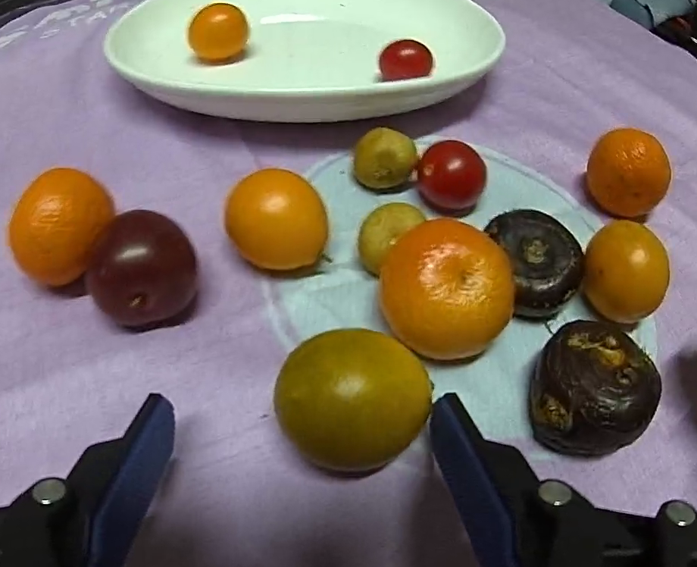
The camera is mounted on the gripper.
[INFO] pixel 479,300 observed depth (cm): 13.3
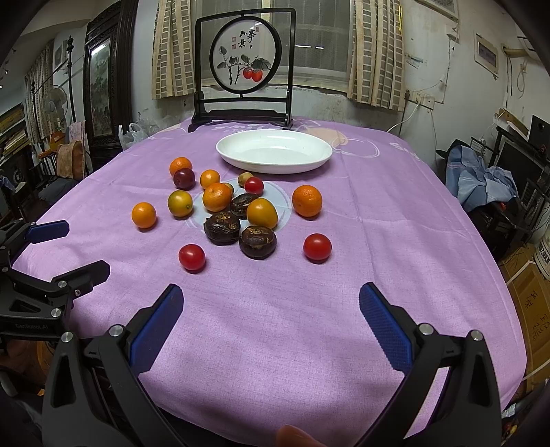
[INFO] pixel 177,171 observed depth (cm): 34.0
